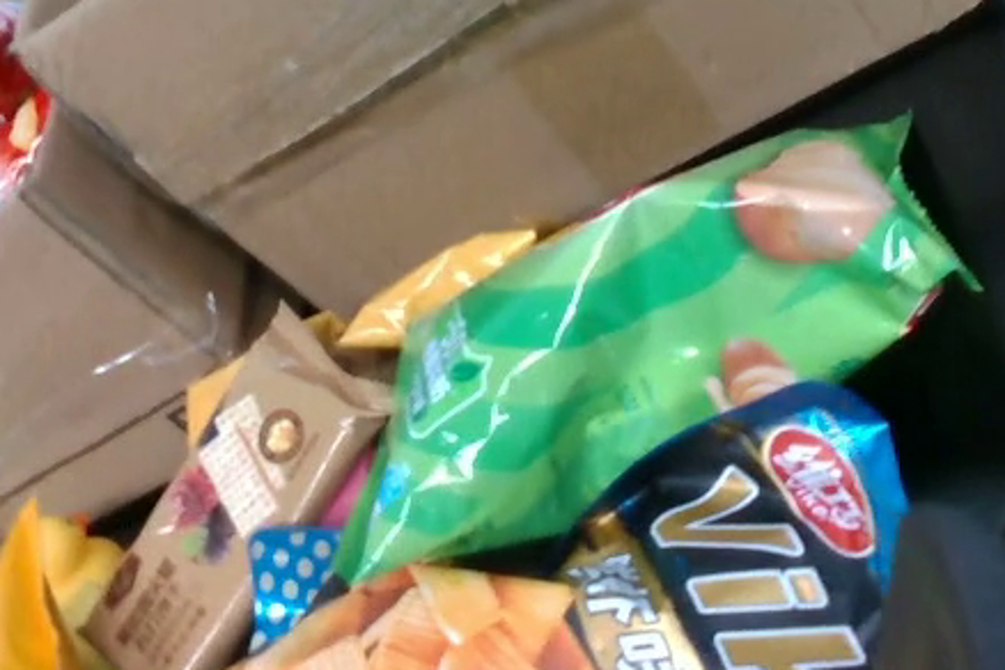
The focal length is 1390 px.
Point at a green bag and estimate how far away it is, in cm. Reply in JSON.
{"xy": [769, 267], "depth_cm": 36.2}
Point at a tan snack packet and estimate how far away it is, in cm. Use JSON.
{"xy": [269, 462], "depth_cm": 45.9}
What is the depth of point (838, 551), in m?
0.33
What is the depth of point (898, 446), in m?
0.37
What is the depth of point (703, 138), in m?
0.50
